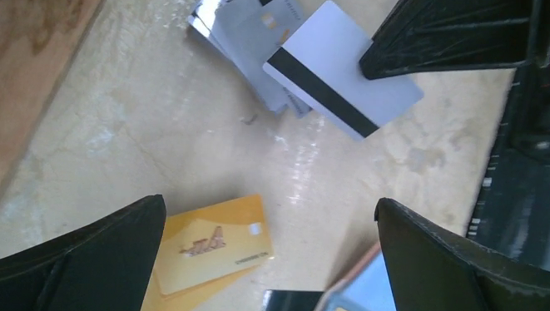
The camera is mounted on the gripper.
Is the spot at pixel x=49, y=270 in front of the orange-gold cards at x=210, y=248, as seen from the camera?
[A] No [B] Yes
[B]
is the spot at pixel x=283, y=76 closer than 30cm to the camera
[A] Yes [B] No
[A]
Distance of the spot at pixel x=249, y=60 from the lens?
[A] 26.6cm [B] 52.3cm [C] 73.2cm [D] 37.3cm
[A]
